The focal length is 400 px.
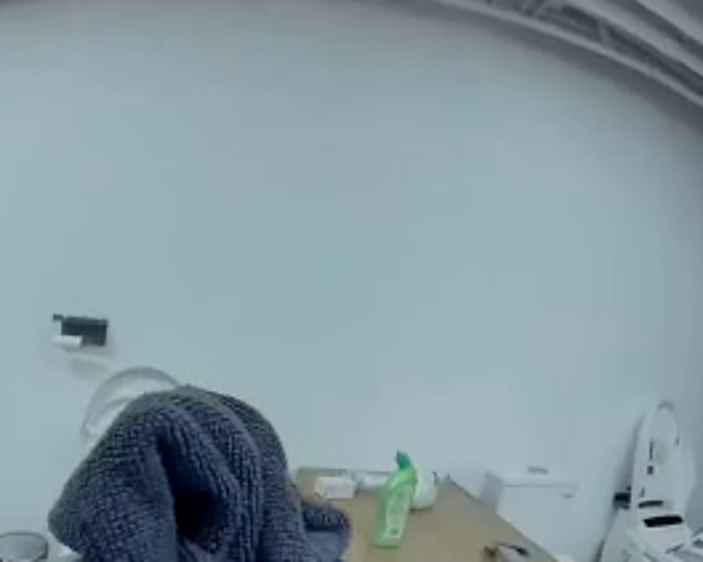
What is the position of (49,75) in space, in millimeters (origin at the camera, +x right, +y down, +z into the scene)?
(-1042, -833, 1176)

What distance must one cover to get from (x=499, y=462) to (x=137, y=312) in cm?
143.1

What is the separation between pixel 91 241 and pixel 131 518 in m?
1.376

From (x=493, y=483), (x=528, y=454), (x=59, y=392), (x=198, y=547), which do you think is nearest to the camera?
(x=198, y=547)

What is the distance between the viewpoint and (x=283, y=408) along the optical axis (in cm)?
128.2

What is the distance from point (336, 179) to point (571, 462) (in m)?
1.443

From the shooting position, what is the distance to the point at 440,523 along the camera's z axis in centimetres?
101.1

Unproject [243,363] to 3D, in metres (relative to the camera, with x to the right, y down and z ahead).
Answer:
(-0.341, 0.266, 1.260)

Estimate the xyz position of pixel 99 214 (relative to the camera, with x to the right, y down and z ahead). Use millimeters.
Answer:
(-817, -255, 1180)

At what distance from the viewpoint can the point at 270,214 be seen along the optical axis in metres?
1.336

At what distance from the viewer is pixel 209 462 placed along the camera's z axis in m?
0.077

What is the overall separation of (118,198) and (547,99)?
1.730 m

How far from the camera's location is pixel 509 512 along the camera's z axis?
4.078 feet

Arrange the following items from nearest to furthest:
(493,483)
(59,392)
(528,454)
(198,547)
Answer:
(198,547) → (59,392) → (493,483) → (528,454)

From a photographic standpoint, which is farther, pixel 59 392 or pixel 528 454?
pixel 528 454

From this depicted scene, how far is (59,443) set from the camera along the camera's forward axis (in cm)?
105.1

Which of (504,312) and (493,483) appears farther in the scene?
(504,312)

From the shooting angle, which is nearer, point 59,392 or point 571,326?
point 59,392

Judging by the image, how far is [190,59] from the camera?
4.345ft

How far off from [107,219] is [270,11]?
3.267ft

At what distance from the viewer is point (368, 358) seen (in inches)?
54.25

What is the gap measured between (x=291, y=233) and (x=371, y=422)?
69.3cm

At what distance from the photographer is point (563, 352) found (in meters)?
1.601
